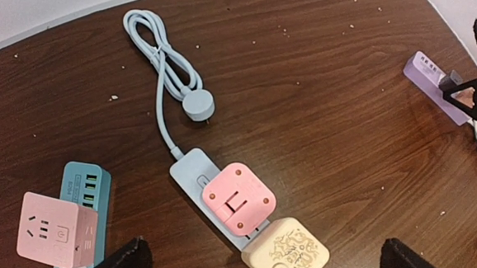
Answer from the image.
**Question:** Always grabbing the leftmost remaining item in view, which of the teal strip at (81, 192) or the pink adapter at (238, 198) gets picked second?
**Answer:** the pink adapter

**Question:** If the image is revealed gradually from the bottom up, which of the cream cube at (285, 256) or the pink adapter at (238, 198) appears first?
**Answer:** the cream cube

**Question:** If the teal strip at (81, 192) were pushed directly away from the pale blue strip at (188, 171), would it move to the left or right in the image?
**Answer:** left

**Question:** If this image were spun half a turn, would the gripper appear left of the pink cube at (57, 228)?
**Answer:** yes

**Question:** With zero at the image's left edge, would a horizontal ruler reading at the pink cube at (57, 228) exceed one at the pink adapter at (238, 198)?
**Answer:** no

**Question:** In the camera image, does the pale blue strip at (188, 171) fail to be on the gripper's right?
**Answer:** yes

